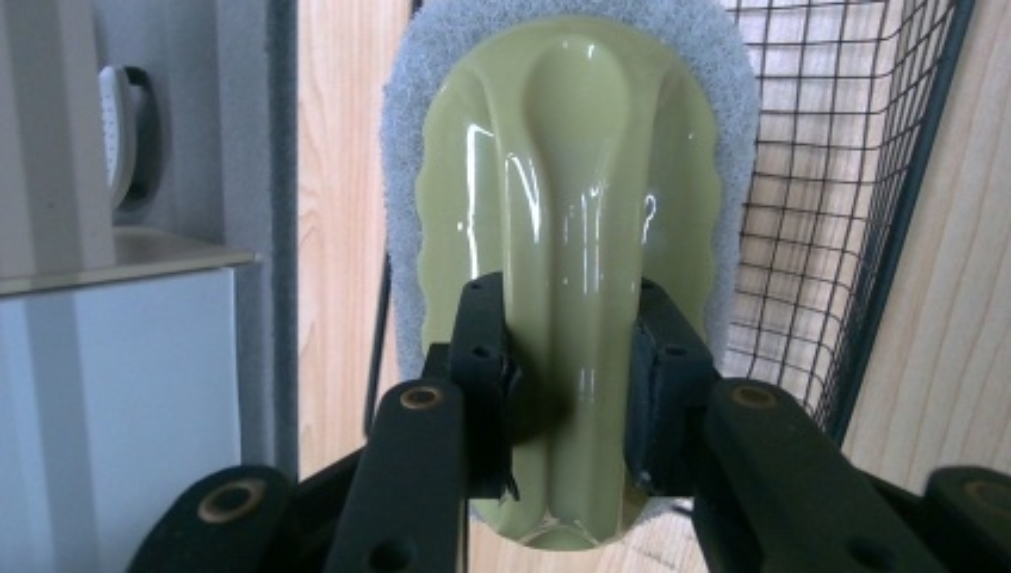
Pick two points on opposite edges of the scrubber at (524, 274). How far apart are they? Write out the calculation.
Actual span ≈ 7.6 cm
Edge pixels: (394, 274), (733, 274)
Span in the image = 733 − 394 = 339 px
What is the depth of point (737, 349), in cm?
23.2
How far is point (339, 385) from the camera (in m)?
0.377
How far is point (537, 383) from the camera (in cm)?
8.6
